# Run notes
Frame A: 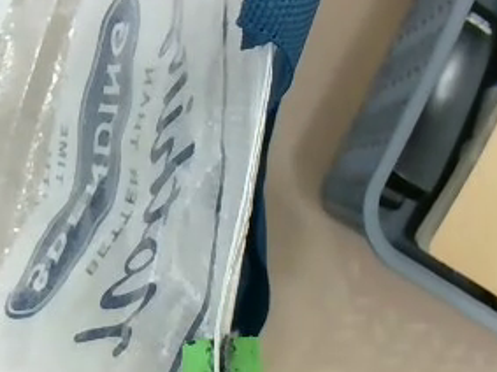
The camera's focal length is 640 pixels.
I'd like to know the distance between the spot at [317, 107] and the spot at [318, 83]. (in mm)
15 mm

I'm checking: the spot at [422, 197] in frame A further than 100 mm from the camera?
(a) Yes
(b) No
a

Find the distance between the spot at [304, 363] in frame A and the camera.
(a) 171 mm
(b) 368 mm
b

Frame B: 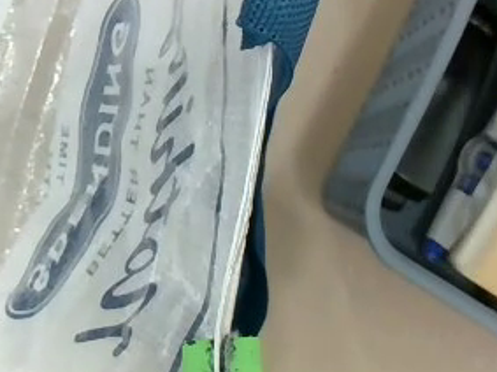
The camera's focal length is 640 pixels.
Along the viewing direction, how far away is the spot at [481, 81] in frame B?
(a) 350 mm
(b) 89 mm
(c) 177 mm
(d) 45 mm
a

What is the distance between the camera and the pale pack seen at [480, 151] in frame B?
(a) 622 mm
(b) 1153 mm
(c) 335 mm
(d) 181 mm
c

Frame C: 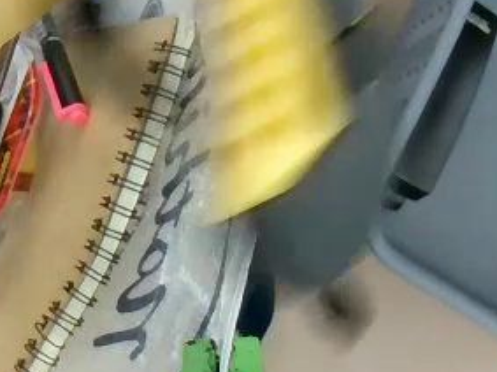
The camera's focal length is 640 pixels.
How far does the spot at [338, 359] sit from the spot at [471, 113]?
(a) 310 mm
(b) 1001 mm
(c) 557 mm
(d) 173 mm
d

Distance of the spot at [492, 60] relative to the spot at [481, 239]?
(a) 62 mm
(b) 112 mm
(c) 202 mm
b

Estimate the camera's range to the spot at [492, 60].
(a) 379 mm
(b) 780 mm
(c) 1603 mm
a

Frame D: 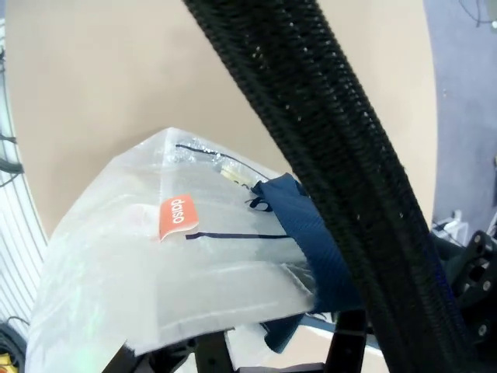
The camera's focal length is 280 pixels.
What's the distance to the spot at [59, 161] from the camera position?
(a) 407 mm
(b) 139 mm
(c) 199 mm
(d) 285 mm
d

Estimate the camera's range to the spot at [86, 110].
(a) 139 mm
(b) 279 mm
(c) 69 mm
b

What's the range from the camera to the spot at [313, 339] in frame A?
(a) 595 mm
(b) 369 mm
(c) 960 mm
b

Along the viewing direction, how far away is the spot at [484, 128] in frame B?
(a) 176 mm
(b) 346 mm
b

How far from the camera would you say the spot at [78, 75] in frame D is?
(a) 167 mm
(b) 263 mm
b

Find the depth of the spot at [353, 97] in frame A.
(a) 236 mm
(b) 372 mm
b

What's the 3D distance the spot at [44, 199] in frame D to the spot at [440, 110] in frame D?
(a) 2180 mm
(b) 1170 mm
a

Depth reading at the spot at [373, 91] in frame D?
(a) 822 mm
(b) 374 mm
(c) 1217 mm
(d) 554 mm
b

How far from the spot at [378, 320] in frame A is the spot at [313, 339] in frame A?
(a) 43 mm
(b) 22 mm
a

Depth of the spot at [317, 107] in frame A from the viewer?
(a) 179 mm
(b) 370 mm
b

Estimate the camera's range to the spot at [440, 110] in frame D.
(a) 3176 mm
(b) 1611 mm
b

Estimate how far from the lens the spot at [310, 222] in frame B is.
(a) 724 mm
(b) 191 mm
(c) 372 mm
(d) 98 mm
c

